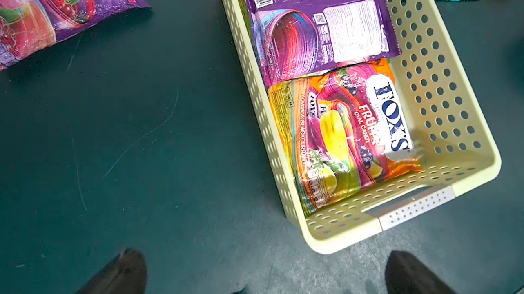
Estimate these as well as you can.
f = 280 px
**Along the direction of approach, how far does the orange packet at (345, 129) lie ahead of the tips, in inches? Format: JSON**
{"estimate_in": 7.7}

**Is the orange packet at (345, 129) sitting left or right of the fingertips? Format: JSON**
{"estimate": "right"}

